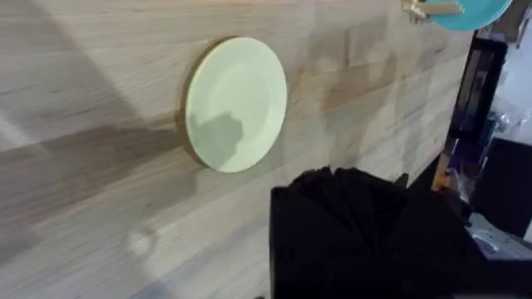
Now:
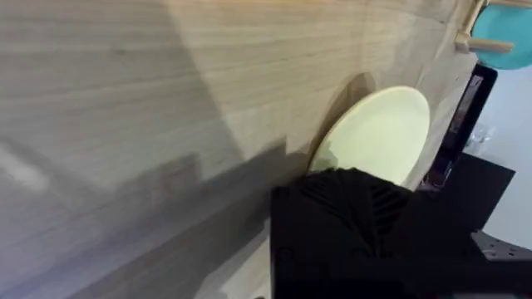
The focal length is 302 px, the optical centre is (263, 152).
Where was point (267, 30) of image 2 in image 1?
out of view
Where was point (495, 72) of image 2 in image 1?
[505, 45]
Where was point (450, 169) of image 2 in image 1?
[485, 158]
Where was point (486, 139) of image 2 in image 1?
[523, 121]
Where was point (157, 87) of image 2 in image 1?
out of view
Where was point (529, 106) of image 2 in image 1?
out of view
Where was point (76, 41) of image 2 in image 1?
out of view
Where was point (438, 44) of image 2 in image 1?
[368, 11]
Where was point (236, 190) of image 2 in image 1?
[86, 120]
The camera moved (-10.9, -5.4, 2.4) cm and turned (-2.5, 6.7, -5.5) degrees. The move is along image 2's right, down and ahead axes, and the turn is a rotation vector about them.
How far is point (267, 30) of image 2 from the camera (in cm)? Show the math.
In image 1: out of view, so can't triangulate
Depth by eye ≈ 11.5 cm
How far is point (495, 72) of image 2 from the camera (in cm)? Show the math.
In image 1: (505, 45)
Lens distortion: small
Without the rotation = (505, 45) rotated by (2.5, -6.7, 5.5) degrees = (463, 60)
Shift in x = 463 - 495 = -32 px
Pixels from centre = 463 - 263 = 200 px
Depth = (focal length × move right - pixels from centre × move ahead) / shift = (302 × (-10.9) - 200 × 2.4) / (-32) = (-3291.8 - 480) / (-32) = -3771.8 / (-32) = 117.9 cm
